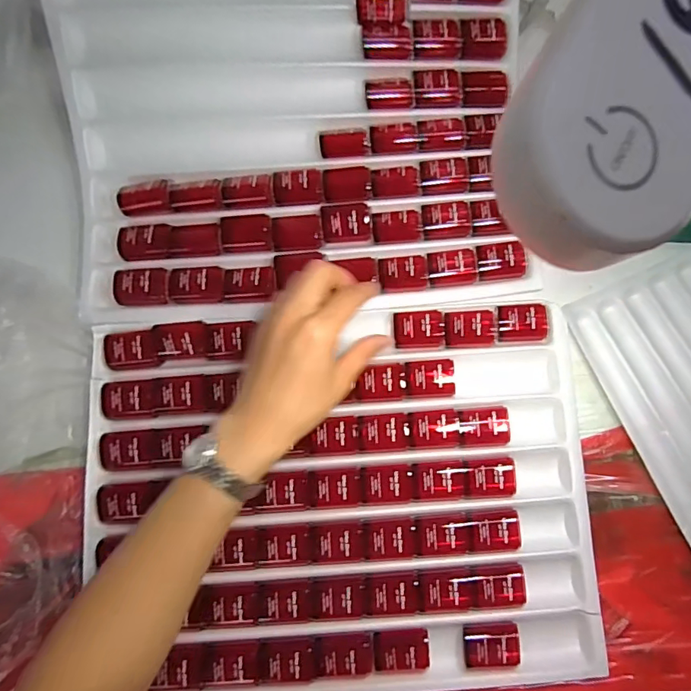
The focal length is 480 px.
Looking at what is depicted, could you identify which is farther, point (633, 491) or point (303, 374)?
point (633, 491)

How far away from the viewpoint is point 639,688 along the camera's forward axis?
0.313 meters

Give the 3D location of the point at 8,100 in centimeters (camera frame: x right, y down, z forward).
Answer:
(-30.7, -22.3, 53.4)

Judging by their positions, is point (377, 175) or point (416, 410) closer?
point (416, 410)

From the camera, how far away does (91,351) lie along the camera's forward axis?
44.7 centimetres

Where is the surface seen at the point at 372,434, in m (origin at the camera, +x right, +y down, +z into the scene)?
(0.023, 0.072, 0.376)

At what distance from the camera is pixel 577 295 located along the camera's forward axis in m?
0.398

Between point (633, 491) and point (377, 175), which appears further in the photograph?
point (377, 175)

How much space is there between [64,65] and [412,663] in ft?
1.836

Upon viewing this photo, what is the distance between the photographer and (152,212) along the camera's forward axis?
1.553 ft

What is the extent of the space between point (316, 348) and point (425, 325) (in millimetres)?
117

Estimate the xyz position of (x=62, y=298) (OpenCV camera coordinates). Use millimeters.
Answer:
(-234, -36, 459)

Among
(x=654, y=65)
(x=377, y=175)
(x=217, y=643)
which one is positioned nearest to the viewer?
(x=654, y=65)

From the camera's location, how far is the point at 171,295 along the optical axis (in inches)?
17.46

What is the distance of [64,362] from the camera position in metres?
0.428

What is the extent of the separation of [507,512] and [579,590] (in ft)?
0.268

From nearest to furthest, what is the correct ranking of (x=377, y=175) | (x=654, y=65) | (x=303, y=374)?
(x=654, y=65) → (x=303, y=374) → (x=377, y=175)

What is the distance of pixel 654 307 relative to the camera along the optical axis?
38.8cm

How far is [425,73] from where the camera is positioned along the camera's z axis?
0.444 m

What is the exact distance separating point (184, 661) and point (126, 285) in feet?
0.987

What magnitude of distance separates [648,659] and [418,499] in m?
0.217

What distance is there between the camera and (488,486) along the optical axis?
35.0 centimetres

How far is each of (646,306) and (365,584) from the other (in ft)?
1.088
